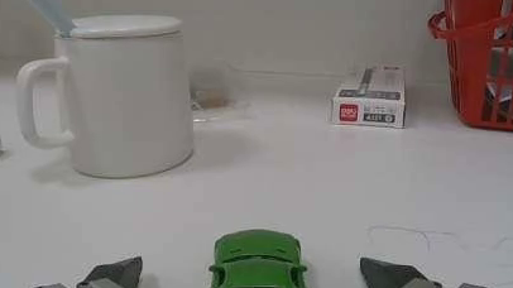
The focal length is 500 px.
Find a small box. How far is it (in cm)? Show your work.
Location: (369, 100)
Endpoints: (336, 93), (403, 97)
Apparent size = sqrt((403 - 336)**2 + (97 - 93)**2) = 67 px
Real size ~ 5.5 cm
Distance from the camera = focal length * real size / apparent size = 500 * 5.5 / 67 = 41.0 cm
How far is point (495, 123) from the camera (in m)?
0.387
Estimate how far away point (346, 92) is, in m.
0.429
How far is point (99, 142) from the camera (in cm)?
31.7
